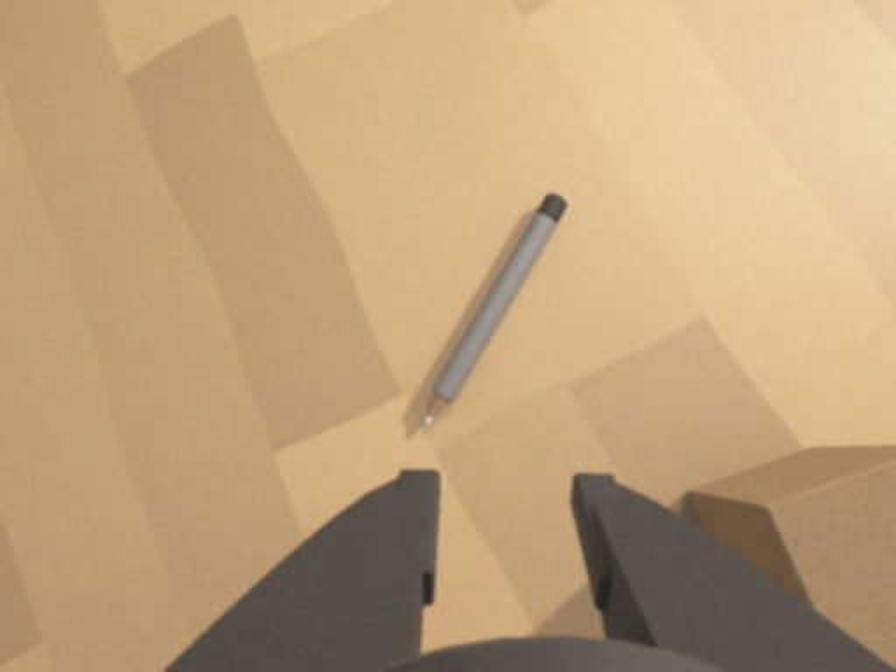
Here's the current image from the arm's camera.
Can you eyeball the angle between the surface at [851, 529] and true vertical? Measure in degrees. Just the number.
90

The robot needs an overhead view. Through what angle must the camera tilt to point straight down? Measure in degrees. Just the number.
13

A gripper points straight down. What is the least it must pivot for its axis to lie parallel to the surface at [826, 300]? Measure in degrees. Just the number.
90

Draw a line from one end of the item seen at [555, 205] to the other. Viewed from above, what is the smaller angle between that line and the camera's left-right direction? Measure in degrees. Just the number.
59

